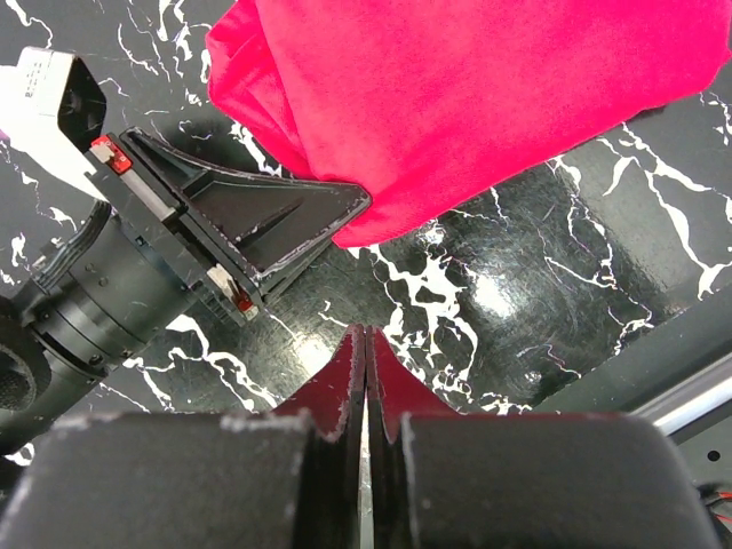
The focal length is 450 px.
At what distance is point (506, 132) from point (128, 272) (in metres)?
0.191

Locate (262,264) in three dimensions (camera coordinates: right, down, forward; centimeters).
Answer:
(-5.1, -0.7, 21.0)

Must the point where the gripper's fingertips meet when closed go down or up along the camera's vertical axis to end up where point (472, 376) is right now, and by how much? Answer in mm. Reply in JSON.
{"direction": "down", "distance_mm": 38}

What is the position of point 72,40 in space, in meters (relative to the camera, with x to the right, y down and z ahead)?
(-0.192, -0.154, 0.286)

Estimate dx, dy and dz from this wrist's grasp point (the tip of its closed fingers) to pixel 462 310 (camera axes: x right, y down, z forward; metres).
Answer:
(0.056, -0.001, 0.113)

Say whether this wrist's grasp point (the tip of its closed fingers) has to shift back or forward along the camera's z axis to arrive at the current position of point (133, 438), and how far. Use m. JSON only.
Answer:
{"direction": "back", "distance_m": 0.116}

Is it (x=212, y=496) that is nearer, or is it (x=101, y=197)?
(x=212, y=496)

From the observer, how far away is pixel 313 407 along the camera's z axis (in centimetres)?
8.2

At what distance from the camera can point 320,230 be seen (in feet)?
0.738

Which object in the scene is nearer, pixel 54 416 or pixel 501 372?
pixel 54 416

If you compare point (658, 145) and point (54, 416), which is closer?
point (54, 416)

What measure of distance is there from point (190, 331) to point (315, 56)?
0.610ft

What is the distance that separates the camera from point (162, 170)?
0.696 feet

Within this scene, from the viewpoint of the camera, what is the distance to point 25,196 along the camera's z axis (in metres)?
0.305

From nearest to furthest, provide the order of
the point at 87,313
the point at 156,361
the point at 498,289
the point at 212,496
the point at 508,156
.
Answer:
the point at 212,496, the point at 87,313, the point at 508,156, the point at 498,289, the point at 156,361

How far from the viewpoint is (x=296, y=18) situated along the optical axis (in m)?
0.230

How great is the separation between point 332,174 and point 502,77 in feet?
0.323

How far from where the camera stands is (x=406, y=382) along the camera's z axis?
0.096 meters

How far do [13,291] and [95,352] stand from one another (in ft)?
0.577

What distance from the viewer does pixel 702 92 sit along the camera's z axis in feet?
0.747

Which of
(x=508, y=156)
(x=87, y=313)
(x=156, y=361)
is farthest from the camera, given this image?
(x=156, y=361)

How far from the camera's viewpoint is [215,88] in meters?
0.245

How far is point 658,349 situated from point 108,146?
302 millimetres

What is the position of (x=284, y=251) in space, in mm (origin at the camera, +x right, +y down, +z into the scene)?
(-42, -14, 216)

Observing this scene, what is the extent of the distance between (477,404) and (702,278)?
0.140 m

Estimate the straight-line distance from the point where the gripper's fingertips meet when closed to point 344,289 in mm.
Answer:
125

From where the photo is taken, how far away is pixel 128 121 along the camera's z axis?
0.936 ft
